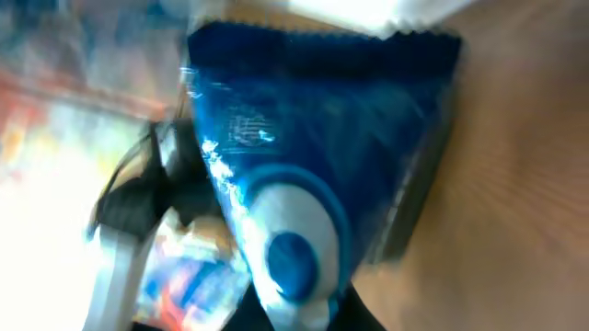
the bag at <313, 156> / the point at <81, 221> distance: 53.9 inches.
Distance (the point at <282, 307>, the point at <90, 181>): 51.9 inches.
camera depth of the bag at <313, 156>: 2.6 inches.
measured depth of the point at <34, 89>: 43.8 inches.
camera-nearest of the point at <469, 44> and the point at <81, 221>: The point at <469, 44>.
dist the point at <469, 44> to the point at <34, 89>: 55.7 inches.
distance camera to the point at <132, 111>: 44.2 inches.
